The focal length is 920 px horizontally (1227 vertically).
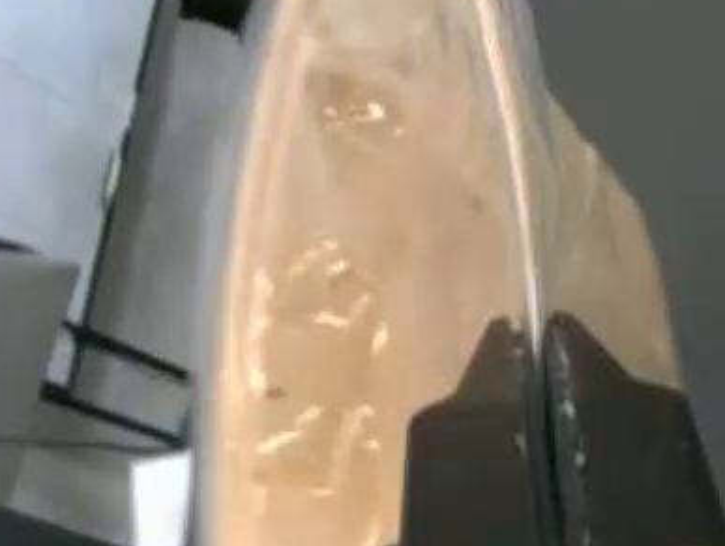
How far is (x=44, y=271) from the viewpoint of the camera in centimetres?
171.1

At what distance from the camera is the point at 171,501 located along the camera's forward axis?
2.214 feet

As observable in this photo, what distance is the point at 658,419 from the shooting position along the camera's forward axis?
0.12 metres

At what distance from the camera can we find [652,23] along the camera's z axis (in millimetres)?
445

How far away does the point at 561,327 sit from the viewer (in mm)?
136

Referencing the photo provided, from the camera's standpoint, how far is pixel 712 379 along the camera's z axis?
13.31 inches

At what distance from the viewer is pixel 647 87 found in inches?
17.13

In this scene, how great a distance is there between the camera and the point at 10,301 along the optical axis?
170.7 cm

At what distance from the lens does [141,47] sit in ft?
9.56
